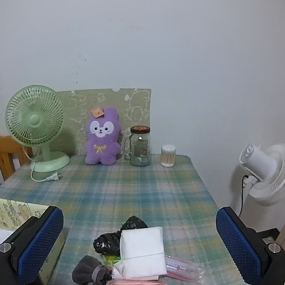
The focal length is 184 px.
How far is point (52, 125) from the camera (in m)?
0.566
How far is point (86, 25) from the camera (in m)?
0.582
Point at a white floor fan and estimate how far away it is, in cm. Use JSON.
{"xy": [270, 174], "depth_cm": 61.3}
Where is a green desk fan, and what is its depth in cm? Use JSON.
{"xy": [36, 129], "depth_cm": 53.2}
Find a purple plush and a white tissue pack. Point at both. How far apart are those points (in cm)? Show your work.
Purple plush: at (101, 141), depth: about 66.5 cm
White tissue pack: at (143, 250), depth: about 26.3 cm
Difference across the image: about 24.9 cm
Depth difference = 66.5 - 26.3 = 40.2 cm
Distance = sqrt(difference across the image^2 + depth difference^2) = sqrt(24.9^2 + 40.2^2) = 47.3 cm
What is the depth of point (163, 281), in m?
0.262
